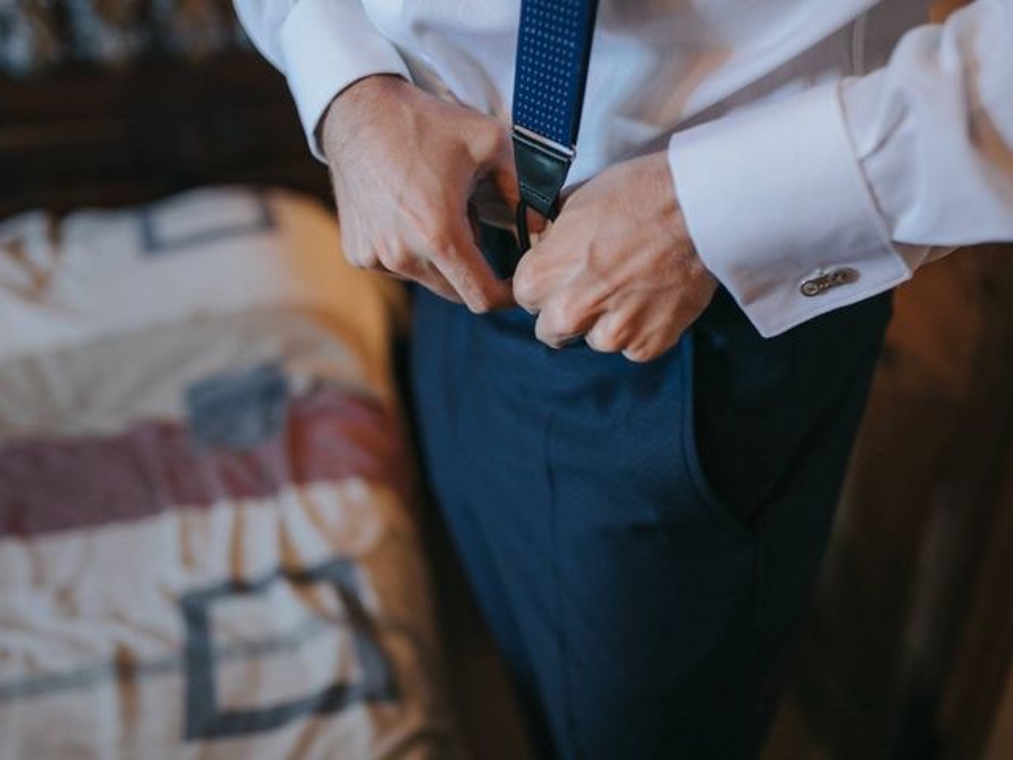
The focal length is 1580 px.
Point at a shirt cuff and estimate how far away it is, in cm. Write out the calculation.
Position in the image: (785, 211)
Edges: (725, 119), (846, 303)
Apparent span = √((846 − 725)² + (303 − 119)²) = 220 px
Physical span ≈ 10.0 cm
Depth = focal length × physical span ÷ apparent span = 1580 × 10.0 ÷ 220 = 71.8 cm
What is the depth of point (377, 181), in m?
0.812
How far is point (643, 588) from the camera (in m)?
0.891
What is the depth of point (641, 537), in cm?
86.8
